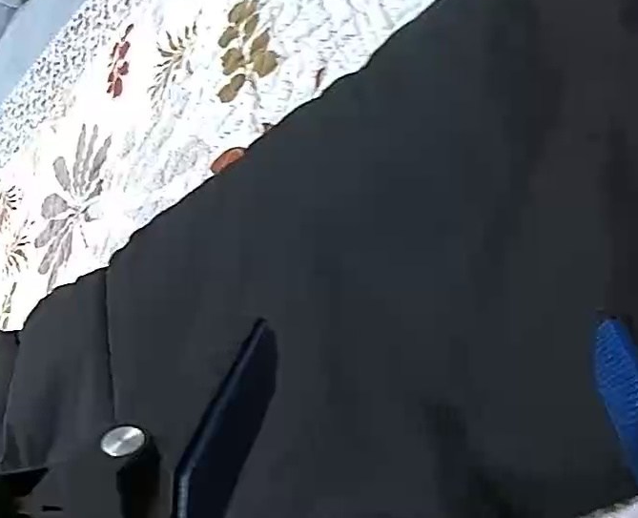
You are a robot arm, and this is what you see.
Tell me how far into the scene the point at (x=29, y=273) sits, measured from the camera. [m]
0.566 m.

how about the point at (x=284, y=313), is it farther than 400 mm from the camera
no

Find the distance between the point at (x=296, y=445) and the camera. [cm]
Approximately 24.6 cm.

